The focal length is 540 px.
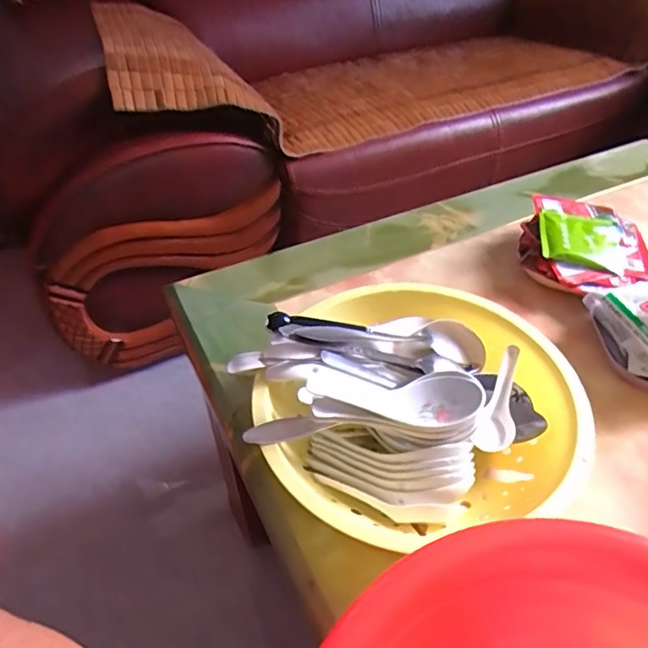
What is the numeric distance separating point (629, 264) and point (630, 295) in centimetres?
9.4

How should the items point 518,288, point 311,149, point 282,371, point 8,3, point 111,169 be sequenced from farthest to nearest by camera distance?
point 8,3 → point 311,149 → point 111,169 → point 518,288 → point 282,371

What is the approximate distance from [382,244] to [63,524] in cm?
77.3

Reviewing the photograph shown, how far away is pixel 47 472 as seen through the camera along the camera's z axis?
102.7 cm

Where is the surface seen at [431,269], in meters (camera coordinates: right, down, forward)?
(0.125, -0.064, 0.628)

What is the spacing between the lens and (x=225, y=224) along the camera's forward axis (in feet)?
3.317

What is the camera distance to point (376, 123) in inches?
44.02

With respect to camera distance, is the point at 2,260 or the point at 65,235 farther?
the point at 2,260

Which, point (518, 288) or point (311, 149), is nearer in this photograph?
point (518, 288)

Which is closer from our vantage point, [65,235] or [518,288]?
[518,288]

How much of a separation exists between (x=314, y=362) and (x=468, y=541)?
0.180 m

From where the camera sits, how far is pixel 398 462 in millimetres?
408

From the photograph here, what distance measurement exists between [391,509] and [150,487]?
72.1 centimetres

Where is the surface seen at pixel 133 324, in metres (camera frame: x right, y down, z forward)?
(-0.371, 0.001, 1.047)

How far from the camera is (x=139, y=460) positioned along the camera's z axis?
3.402ft

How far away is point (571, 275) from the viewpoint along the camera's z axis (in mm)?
574

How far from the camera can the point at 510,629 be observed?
0.327 m

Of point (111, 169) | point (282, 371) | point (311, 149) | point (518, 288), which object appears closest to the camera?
point (282, 371)

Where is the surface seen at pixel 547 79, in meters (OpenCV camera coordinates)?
(0.529, -0.579, 1.273)

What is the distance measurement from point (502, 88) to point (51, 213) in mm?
1036

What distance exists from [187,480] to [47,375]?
0.531m

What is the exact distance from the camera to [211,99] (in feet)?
3.104

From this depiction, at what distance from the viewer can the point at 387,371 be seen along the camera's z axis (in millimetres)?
452
